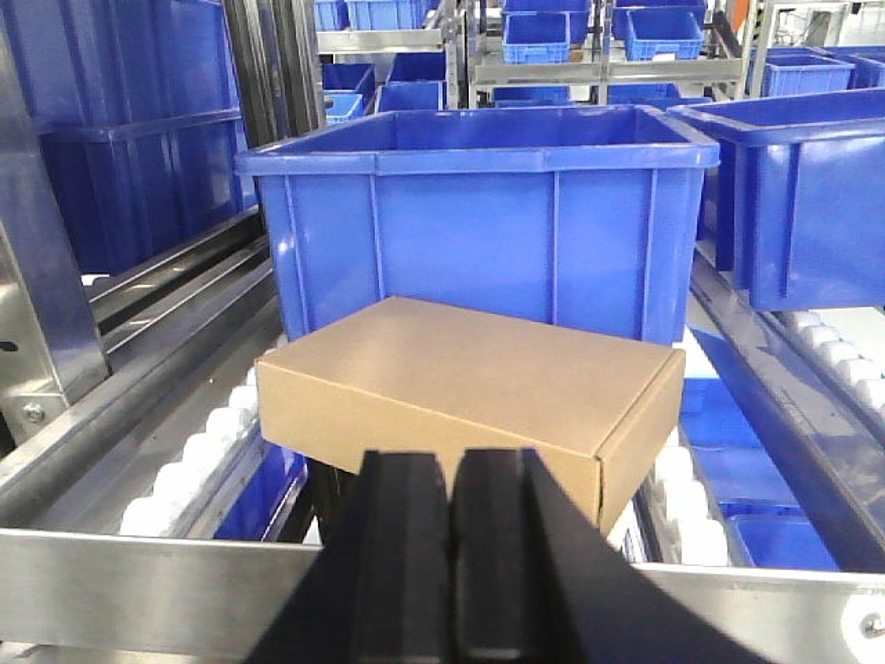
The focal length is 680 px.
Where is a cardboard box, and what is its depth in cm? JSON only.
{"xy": [462, 396], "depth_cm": 38.1}
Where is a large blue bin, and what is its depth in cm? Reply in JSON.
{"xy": [477, 220], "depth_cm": 49.6}
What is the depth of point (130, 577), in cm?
32.8
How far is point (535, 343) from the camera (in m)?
0.443
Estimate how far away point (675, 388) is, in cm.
42.7
